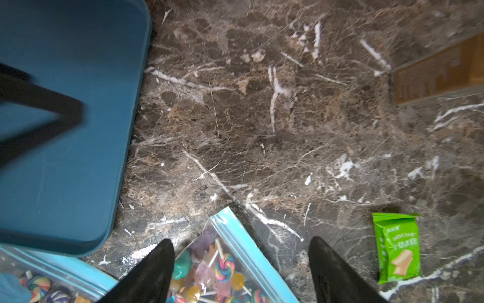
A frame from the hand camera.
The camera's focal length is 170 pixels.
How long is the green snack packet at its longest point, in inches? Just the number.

2.9

